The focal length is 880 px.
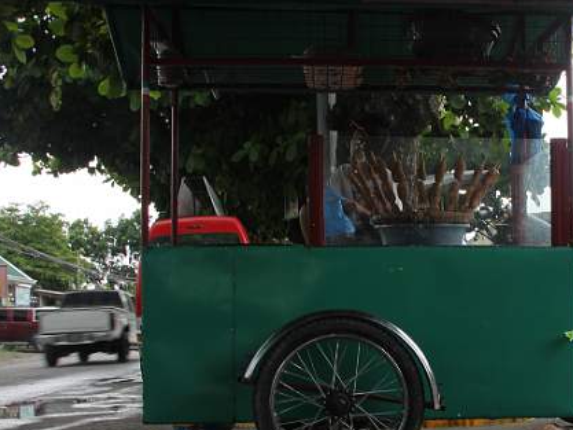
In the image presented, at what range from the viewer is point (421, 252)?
12.8ft

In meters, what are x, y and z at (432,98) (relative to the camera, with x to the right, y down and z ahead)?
(0.96, -0.77, 5.77)

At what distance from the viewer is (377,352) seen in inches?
145

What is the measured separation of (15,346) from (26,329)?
171cm

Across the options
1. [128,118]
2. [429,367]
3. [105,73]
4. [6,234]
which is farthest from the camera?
[6,234]

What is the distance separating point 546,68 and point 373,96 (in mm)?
1067

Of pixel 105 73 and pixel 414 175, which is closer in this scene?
pixel 414 175

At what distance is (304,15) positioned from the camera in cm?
456

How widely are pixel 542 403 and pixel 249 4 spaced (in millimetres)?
2287

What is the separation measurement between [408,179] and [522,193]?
0.54 metres

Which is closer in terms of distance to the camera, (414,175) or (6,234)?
(414,175)

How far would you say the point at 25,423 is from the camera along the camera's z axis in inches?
304

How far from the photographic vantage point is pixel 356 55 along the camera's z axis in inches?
171

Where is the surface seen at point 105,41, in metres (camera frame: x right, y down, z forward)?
(-1.34, -1.30, 6.82)

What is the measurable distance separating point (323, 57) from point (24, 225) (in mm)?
68051

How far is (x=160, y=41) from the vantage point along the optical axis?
454cm

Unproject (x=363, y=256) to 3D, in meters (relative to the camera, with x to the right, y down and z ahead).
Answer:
(0.34, 0.18, 3.89)

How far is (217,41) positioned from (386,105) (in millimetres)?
1049

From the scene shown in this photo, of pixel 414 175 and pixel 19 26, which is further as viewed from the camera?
pixel 19 26

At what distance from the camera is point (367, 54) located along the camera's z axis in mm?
4607

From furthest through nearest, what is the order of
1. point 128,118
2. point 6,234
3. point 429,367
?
point 6,234 > point 128,118 > point 429,367

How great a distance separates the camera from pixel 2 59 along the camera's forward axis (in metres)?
11.7

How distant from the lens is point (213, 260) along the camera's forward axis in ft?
12.9
